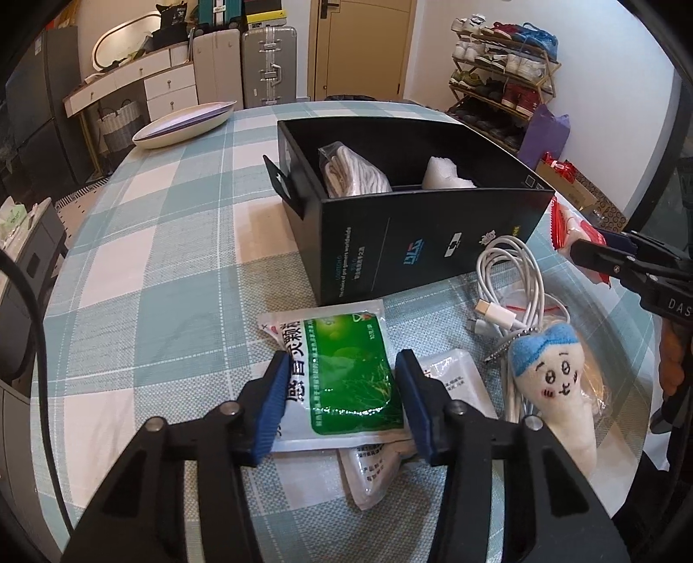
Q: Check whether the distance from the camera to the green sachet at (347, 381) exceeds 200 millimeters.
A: no
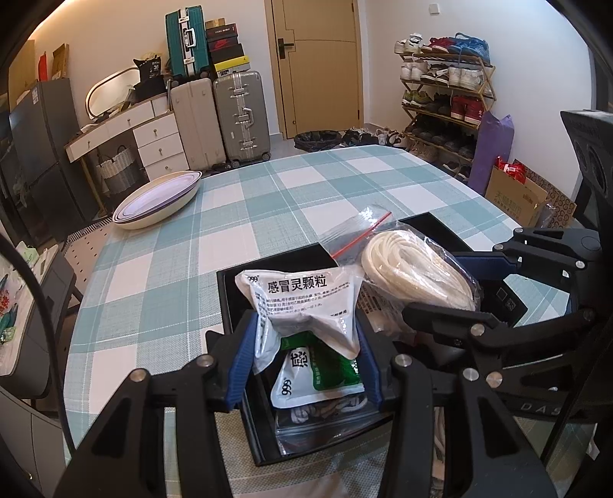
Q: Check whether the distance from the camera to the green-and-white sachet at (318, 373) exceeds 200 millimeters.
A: no
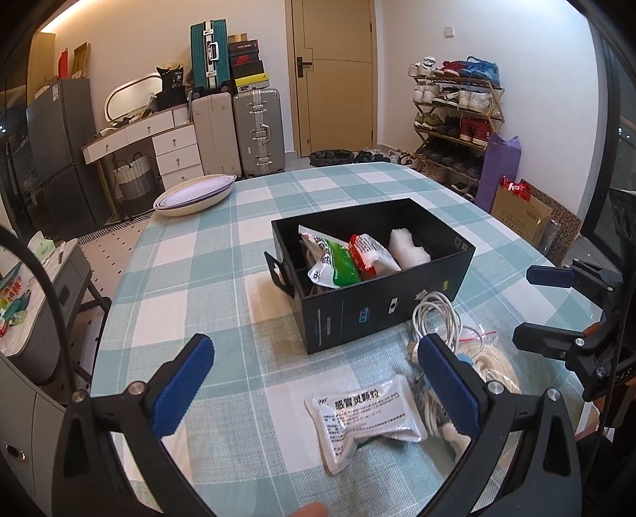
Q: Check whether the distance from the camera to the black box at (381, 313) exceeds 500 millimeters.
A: no
